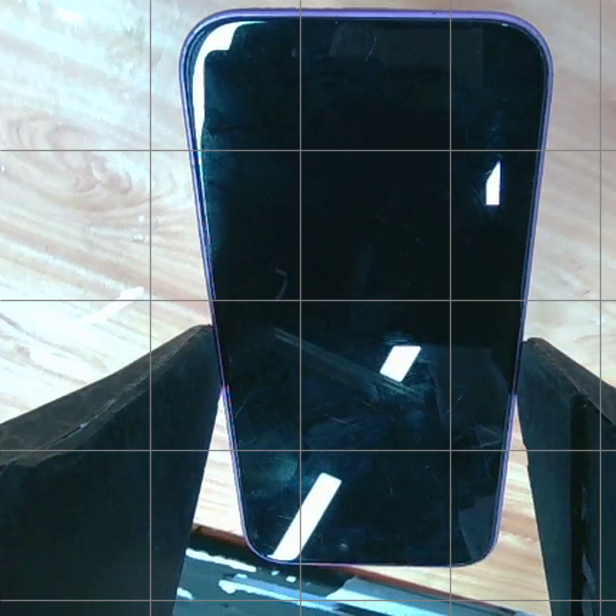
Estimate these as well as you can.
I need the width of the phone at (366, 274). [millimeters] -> 67 mm
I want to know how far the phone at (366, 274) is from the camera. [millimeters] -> 127 mm
